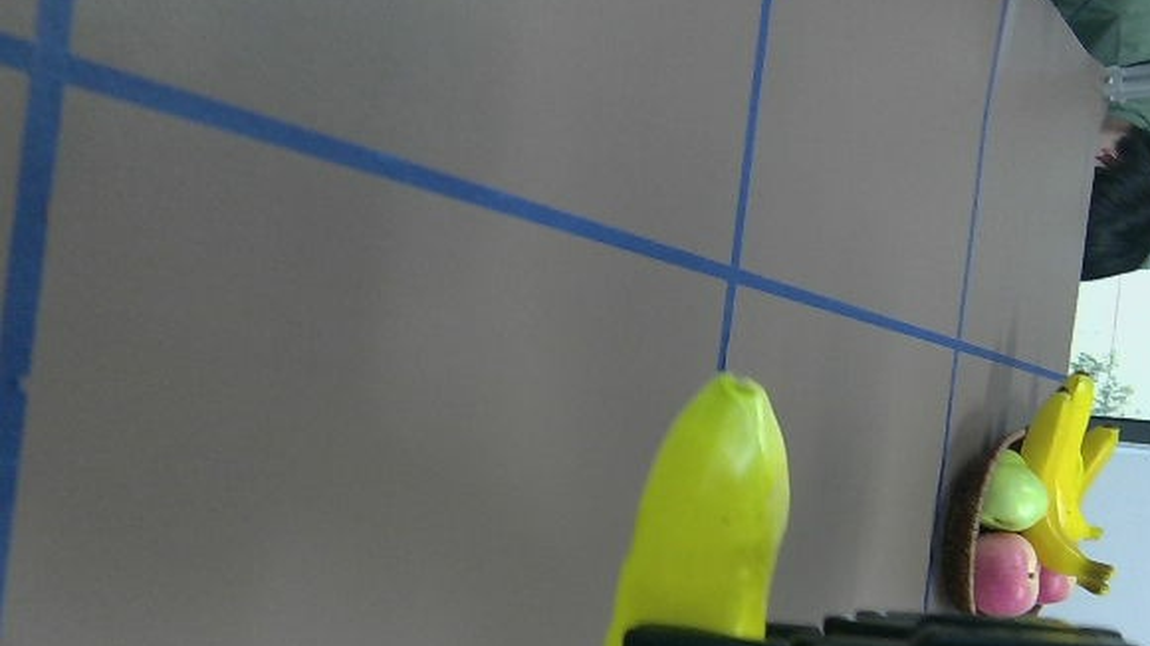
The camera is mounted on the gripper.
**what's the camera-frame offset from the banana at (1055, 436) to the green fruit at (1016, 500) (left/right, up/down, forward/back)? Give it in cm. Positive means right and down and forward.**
-5.7, +6.1, -4.1

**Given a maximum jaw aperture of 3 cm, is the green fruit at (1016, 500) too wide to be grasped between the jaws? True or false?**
true

